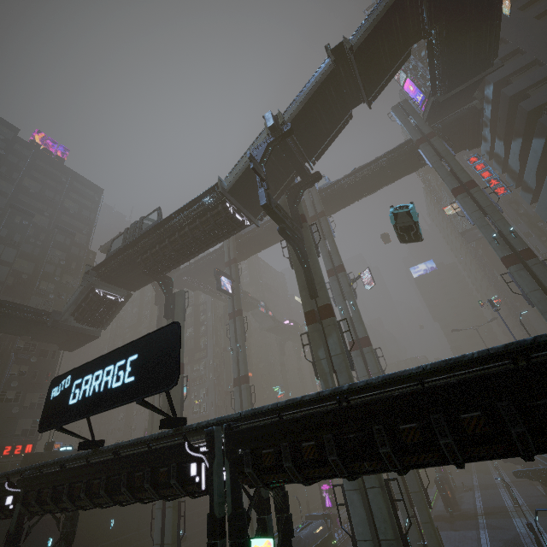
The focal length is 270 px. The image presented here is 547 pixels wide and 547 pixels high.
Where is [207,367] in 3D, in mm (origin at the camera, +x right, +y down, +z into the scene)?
(-15243, 21536, 62938)

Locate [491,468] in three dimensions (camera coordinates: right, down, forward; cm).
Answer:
(4841, 4329, 6062)

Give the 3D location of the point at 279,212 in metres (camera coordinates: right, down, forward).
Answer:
(0.49, -4.71, 21.06)

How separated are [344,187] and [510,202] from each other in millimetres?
33967

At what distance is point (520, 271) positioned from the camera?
23.2 metres

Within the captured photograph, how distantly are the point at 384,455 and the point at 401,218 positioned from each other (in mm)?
15880

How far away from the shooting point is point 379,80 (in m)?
23.7

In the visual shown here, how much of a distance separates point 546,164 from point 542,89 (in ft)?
24.6

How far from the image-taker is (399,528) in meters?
13.3

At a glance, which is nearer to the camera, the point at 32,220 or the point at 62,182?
the point at 32,220

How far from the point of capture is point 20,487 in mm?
13844

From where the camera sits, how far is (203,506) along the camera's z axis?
3666 centimetres

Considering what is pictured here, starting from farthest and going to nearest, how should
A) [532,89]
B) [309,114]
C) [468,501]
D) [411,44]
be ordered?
1. [468,501]
2. [532,89]
3. [411,44]
4. [309,114]

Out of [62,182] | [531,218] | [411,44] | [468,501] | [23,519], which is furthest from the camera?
[62,182]

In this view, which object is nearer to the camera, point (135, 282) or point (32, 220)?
point (135, 282)

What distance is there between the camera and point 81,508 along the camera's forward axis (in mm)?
11969

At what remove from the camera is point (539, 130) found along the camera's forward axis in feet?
88.1

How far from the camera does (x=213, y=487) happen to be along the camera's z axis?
884cm

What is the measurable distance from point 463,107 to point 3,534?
61.1 metres

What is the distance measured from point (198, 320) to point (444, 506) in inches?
2281

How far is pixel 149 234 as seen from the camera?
26156 millimetres

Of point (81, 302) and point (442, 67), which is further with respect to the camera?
point (81, 302)

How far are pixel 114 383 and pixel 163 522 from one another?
726 inches
